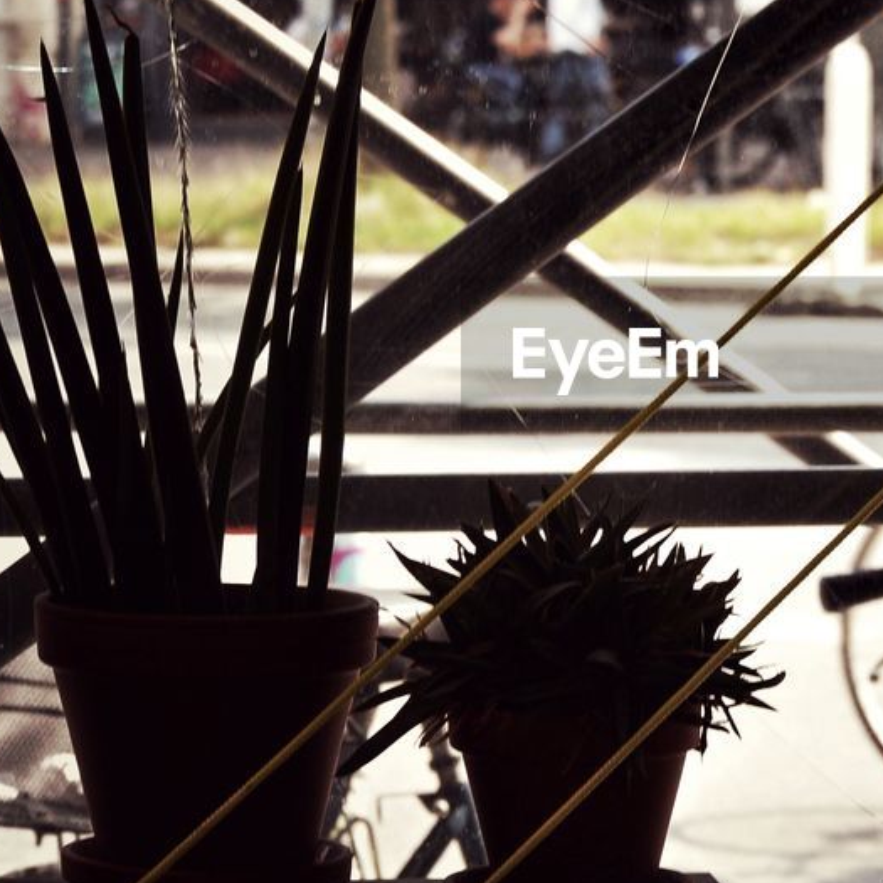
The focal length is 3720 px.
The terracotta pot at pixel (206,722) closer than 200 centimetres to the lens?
yes
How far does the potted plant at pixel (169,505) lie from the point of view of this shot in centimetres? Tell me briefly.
The distance from the camera to the potted plant at pixel (169,505) is 174 centimetres.
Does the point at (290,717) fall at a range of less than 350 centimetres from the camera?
yes
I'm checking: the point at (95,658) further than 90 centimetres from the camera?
yes
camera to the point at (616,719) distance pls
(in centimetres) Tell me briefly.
In camera coordinates, the point at (616,719) has a depth of 171 centimetres.
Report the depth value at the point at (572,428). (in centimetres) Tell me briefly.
The point at (572,428) is at a depth of 217 centimetres.
